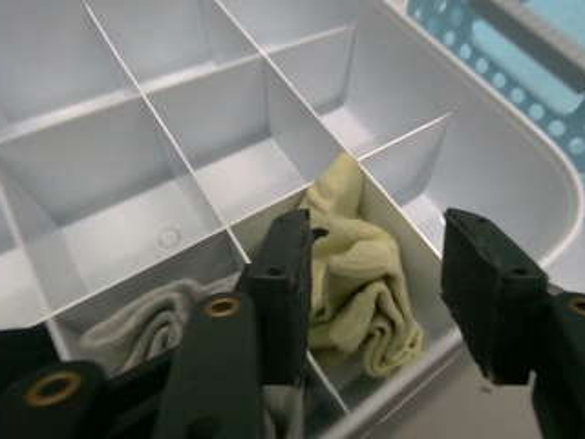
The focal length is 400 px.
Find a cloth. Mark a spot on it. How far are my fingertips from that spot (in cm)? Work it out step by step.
Where the fingertips would meet: pixel (371, 245), depth ≈ 11.4 cm
Cloth: pixel (361, 310), depth ≈ 12.0 cm
Forward = object depth - fingertip depth = 12.0 - 11.4 = 0.6 cm
Right of the fingertips ≈ -0.2 cm
Down from the fingertips ≈ 2.0 cm
Total distance = √(forward² + right² + down²) = √(0.6² + (-0.2)² + 2.0²) = 2.1 cm
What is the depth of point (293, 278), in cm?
7.1
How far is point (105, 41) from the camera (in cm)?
19.3
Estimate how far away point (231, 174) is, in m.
0.225
